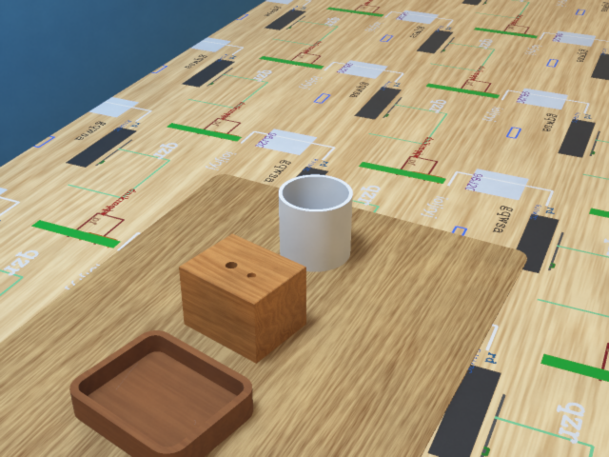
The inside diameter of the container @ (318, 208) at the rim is 52 mm.
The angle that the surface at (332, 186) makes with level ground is 90°.
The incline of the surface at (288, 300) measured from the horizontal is 90°.
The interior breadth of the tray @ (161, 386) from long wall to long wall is 68 mm.
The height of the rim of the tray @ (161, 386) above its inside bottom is 14 mm.
